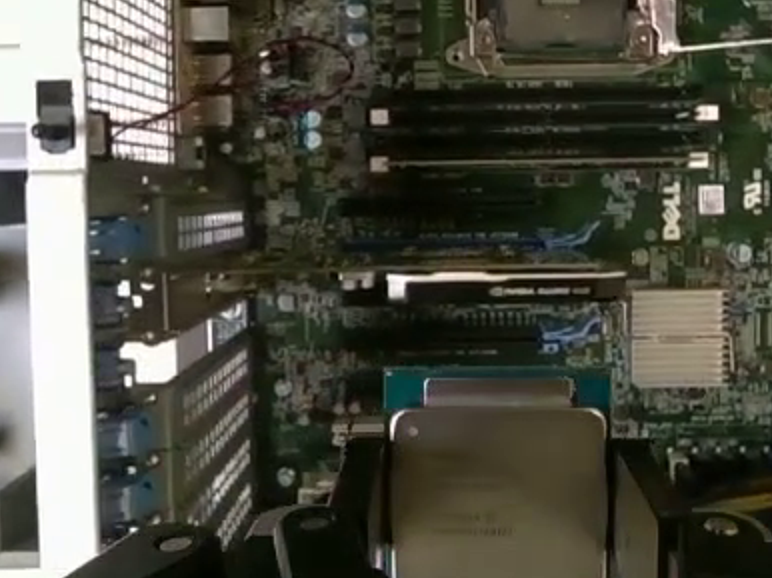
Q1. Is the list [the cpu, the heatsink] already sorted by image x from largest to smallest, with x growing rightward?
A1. No.

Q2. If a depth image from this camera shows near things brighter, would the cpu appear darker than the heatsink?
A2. No.

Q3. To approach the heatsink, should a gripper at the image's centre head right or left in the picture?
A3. Right.

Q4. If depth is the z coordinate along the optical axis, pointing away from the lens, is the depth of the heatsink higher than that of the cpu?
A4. Yes.

